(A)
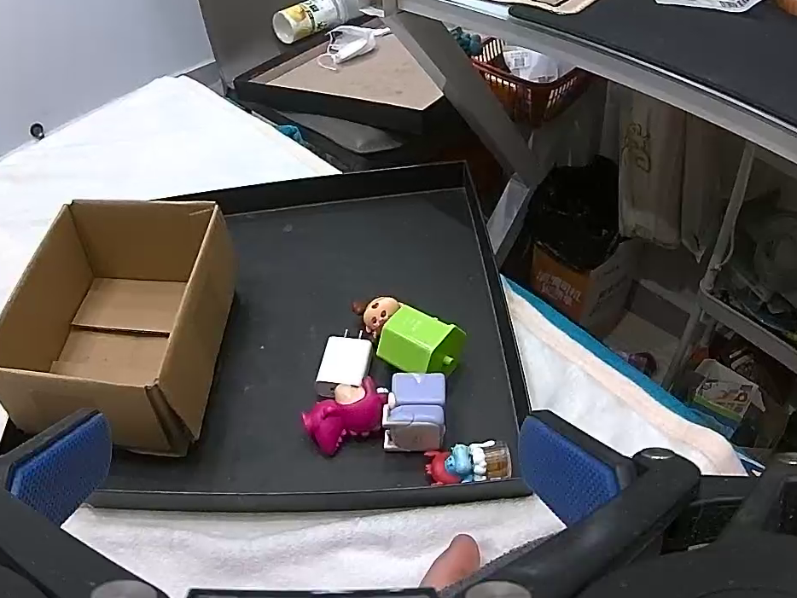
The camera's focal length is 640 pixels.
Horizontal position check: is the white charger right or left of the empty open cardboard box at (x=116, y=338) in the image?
right
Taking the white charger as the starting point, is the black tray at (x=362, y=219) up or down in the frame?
up
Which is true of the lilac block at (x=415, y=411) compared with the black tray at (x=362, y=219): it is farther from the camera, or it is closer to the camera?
closer
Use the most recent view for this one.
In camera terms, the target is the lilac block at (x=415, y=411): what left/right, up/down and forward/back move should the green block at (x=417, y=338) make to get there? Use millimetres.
left 7 millimetres, then down 47 millimetres, then back 39 millimetres
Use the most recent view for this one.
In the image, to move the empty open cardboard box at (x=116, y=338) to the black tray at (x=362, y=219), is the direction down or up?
up
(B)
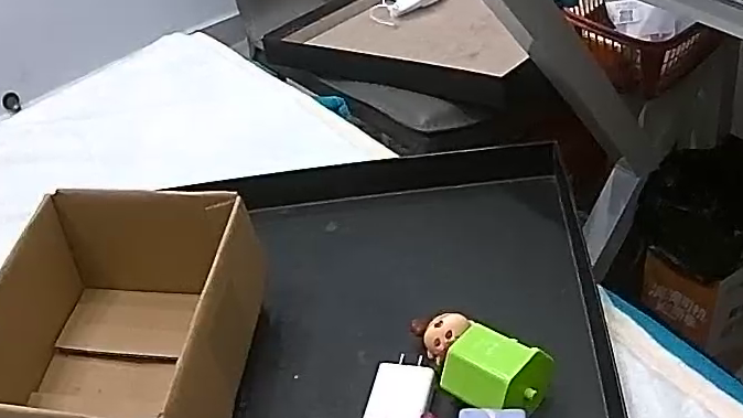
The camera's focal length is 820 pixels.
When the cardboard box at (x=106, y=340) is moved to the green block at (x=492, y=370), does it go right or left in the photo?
right
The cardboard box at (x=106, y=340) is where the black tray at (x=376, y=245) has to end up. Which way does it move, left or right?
left
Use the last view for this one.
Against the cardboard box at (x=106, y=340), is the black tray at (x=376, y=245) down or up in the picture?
up
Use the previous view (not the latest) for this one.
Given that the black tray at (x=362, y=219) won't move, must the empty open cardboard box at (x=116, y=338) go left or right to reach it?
right
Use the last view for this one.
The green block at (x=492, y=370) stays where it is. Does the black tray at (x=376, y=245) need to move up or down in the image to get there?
down
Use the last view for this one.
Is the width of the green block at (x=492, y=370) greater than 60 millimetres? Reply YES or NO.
NO
